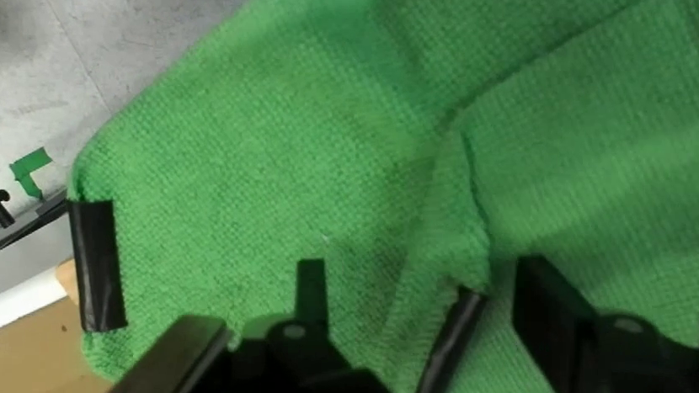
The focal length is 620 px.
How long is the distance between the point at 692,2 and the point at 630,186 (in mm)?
47

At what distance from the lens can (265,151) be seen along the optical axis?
0.190m

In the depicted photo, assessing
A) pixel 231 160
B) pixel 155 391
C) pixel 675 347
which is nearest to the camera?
pixel 155 391

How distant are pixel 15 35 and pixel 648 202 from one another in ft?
2.963

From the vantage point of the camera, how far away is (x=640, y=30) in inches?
6.31

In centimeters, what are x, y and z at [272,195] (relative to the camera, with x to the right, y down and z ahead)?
(-2.4, 0.0, 19.4)

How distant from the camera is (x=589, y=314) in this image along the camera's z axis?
13.4 cm

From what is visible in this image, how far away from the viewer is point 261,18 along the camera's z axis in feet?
0.568

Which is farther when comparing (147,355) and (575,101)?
(575,101)

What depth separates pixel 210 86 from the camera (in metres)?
0.186

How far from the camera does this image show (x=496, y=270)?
185 millimetres

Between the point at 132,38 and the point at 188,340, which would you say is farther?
the point at 132,38

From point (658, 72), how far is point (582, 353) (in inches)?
2.98

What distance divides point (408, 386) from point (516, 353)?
3.8 centimetres

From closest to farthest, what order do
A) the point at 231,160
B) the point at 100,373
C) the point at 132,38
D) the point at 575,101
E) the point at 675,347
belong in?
the point at 675,347, the point at 575,101, the point at 231,160, the point at 100,373, the point at 132,38

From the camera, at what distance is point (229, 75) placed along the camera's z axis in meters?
0.184

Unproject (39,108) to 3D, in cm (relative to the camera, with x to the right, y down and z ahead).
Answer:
(-45.2, -12.9, 89.3)

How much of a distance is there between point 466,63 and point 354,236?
0.199ft

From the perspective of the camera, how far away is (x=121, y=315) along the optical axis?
220 mm

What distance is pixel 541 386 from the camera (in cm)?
20.0

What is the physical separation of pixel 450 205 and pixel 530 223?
2.3 centimetres

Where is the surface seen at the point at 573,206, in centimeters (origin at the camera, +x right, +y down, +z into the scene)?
(6.2, 0.3, 17.4)

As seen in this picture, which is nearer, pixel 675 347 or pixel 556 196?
pixel 675 347
